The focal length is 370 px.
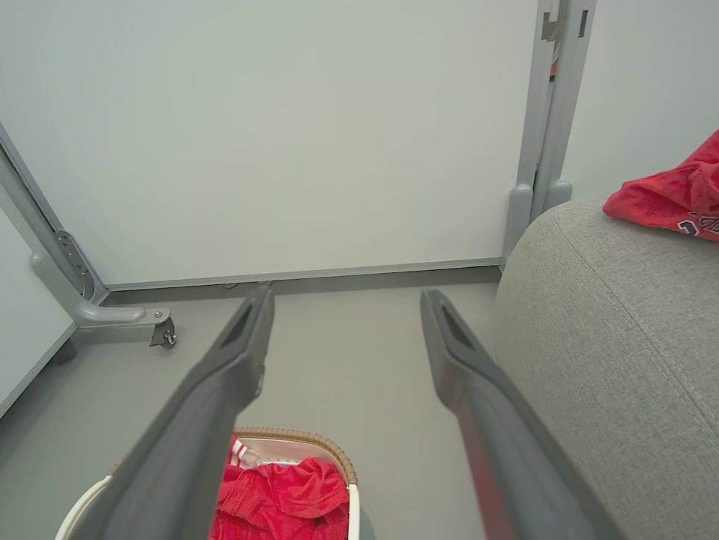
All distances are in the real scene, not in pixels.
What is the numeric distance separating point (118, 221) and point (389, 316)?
2.037 ft

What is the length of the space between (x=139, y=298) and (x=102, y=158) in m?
0.40

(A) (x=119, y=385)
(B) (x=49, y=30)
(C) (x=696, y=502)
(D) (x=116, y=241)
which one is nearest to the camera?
(C) (x=696, y=502)

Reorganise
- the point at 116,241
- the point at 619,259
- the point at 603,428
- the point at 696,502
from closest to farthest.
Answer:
the point at 696,502 < the point at 603,428 < the point at 619,259 < the point at 116,241

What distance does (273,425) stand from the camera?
607mm

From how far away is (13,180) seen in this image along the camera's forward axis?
0.67 meters

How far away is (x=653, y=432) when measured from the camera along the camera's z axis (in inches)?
9.57

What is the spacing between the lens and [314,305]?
0.84 metres

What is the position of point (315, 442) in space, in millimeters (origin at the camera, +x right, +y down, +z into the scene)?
(-51, 199, 422)

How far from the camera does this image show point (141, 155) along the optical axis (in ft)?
2.21

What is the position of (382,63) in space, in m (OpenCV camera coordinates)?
(0.036, -0.328, 0.583)

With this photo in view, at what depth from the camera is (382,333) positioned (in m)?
0.75

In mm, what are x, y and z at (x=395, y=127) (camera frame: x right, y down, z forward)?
(62, -245, 640)

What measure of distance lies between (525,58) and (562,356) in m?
0.48

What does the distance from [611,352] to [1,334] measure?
2.912 ft

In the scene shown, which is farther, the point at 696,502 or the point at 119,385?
the point at 119,385

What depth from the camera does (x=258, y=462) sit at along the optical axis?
0.44 meters

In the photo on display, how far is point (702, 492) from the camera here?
0.682 ft

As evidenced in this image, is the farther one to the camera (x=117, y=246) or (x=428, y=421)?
(x=117, y=246)

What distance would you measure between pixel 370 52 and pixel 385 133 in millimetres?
127

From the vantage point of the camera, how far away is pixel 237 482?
40.4 centimetres

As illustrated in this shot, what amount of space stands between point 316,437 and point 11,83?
0.80 metres

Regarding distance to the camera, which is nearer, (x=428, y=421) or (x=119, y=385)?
(x=428, y=421)
